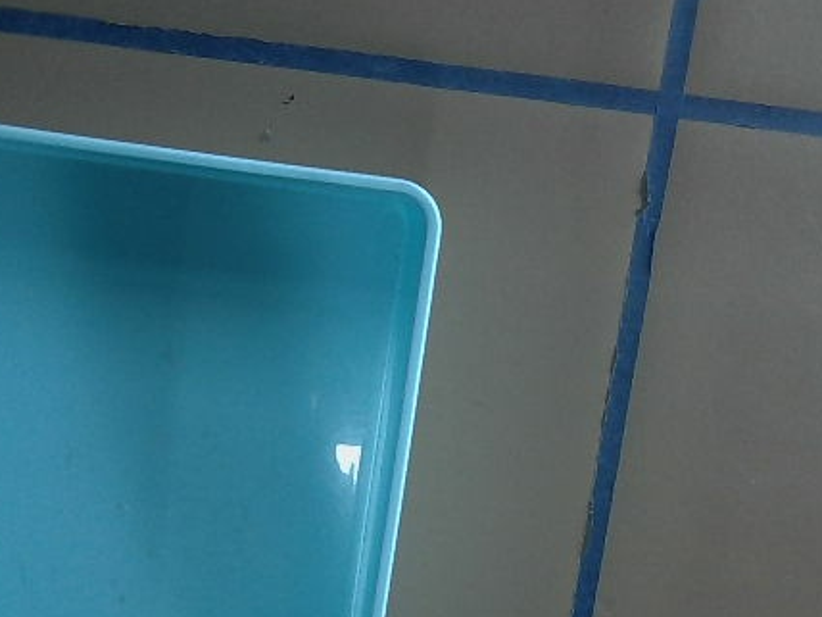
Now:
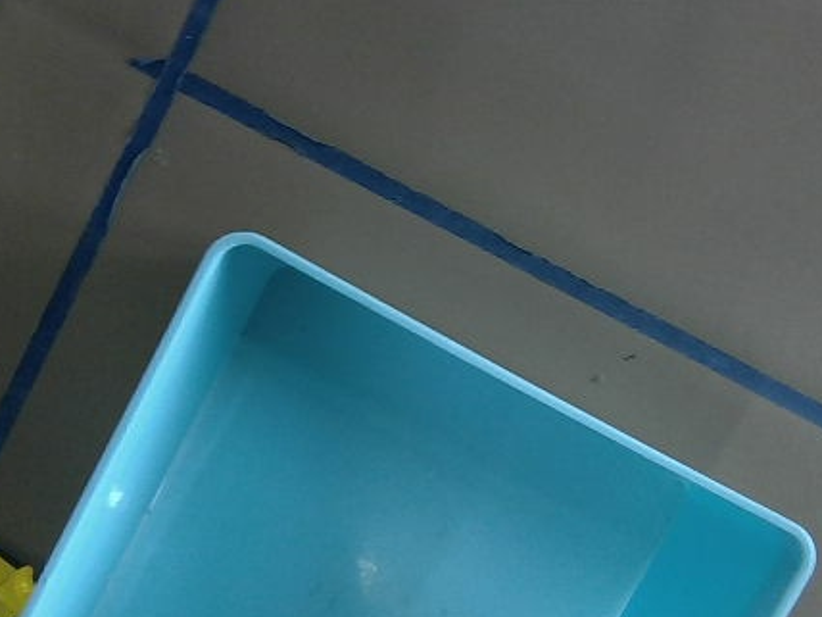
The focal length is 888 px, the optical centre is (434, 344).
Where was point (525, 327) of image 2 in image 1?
[167, 108]
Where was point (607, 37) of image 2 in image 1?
out of view
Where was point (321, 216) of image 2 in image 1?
out of view
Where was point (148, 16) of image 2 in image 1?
out of view
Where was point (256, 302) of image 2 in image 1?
out of view
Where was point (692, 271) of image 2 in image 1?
out of view
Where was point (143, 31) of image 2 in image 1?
out of view
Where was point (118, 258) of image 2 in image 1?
out of view
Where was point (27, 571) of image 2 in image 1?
out of view
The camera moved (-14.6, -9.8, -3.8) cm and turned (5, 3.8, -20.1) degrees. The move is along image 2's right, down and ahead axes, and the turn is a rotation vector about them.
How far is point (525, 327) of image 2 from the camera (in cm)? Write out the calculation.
In image 1: (167, 108)
Lens distortion: small
Without the rotation = (167, 108) rotated by (-5, -3.8, 20.1) degrees = (194, 98)
Parallax in x = 194 - 525 = -331 px
Pixels from centre = 194 - 434 = -240 px
Depth = (focal length * move right - pixels from centre * move ahead) / parallax = (888 * (-14.6) - (-240) * (-3.8)) / (-331) = (-12964.8 - 912) / (-331) = -13876.8 / (-331) = 41.9 cm
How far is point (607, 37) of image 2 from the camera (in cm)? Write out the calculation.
In image 1: out of view, so can't triangulate
Depth ~ 40.7 cm
